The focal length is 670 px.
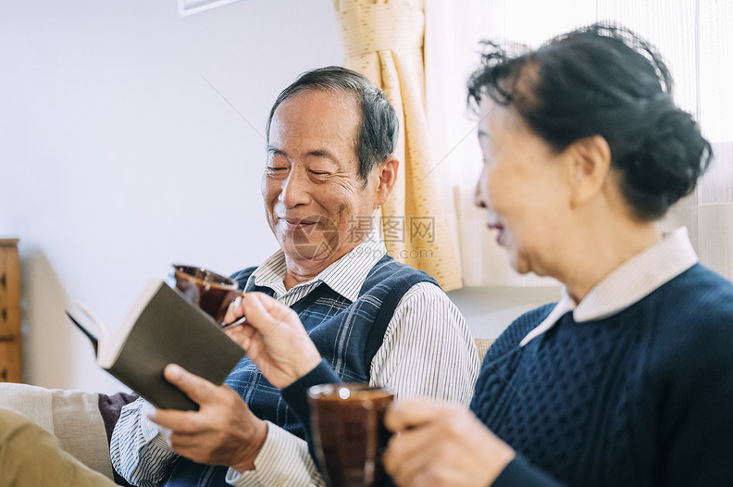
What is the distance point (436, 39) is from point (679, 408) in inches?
53.5

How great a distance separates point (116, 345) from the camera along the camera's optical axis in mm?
860

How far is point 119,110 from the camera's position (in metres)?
2.74

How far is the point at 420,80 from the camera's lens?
185 cm

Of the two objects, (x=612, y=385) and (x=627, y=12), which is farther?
(x=627, y=12)

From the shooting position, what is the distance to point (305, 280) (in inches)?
57.5

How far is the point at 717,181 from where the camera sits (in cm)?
141

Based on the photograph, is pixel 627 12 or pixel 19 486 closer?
pixel 19 486

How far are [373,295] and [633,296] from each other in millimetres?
560

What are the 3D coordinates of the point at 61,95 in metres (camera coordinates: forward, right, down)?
(2.95, -1.34, -0.65)

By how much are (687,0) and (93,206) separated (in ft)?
7.63

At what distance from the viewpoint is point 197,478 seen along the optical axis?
4.04ft

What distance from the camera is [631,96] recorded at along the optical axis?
29.9 inches

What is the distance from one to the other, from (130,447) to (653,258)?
104 centimetres

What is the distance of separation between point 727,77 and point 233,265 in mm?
1643

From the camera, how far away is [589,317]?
807 mm

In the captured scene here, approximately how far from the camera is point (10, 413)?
1089 mm

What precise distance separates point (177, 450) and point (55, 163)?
7.63 ft

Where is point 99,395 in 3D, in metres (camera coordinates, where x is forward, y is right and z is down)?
(1.66, -0.66, 0.37)

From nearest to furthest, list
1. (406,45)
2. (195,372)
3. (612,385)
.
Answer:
(612,385) < (195,372) < (406,45)

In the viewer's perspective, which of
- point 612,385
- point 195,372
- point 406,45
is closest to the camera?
point 612,385

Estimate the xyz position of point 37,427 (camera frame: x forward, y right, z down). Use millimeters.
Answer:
(1096, -536, 299)

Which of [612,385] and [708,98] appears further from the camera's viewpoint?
[708,98]
